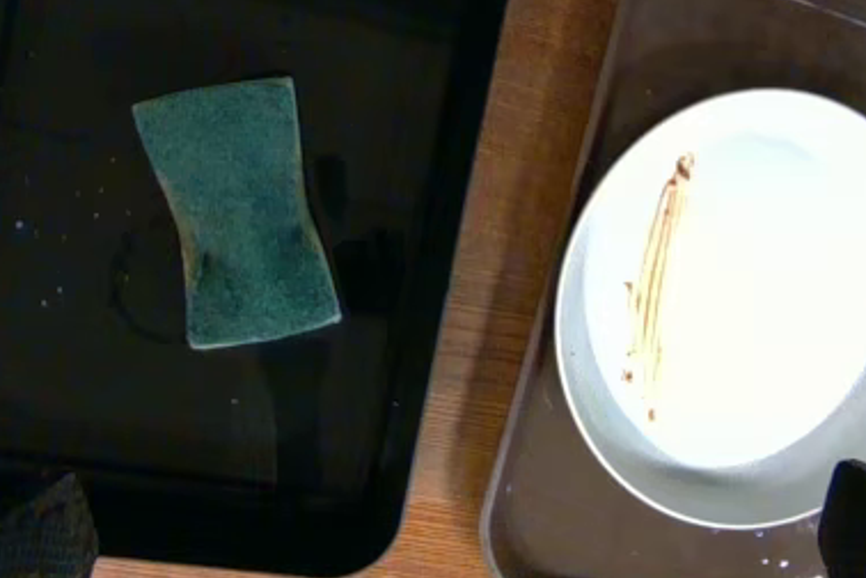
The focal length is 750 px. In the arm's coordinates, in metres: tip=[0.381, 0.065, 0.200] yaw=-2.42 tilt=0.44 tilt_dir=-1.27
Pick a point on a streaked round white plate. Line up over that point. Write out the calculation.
Streaked round white plate: at (814, 274)
Spot straight below the gripper: (360, 299)
Offset right in the image: about 0.205 m
Offset up in the image: about 0.009 m
Image right, in the arm's axes = (cos(yaw), sin(yaw)) = (cos(-2.42), sin(-2.42)) = (-0.751, -0.661)
Image up, in the arm's axes = (-sin(yaw), cos(yaw)) = (0.661, -0.751)
Move = offset right * image right + offset up * image up = 0.205 * (-0.751, -0.661) + 0.009 * (0.661, -0.751) = (-0.148, -0.142) m
New position = tip + move = (0.381, 0.065) + (-0.148, -0.142) = (0.233, -0.077) m
Length of the move = sqrt((-0.148)^2 + (-0.142)^2) = 0.205 m
Lined up before the move (within 0.02 m)? 0.205 >= 0.02, so no
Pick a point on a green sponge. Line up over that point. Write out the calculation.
Green sponge: at (218, 131)
Spot straight below the gripper: (360, 299)
Offset right in the image: about -0.051 m
Offset up in the image: about 0.063 m
Image right, in the arm's axes = (cos(yaw), sin(yaw)) = (cos(-2.42), sin(-2.42)) = (-0.751, -0.661)
Image up, in the arm's axes = (-sin(yaw), cos(yaw)) = (0.661, -0.751)
Move = offset right * image right + offset up * image up = -0.051 * (-0.751, -0.661) + 0.063 * (0.661, -0.751) = (0.080, -0.014) m
New position = tip + move = (0.381, 0.065) + (0.080, -0.014) = (0.461, 0.051) m
Length of the move = sqrt(0.080^2 + (-0.014)^2) = 0.081 m
Lined up before the move (within 0.02 m)? 0.081 >= 0.02, so no
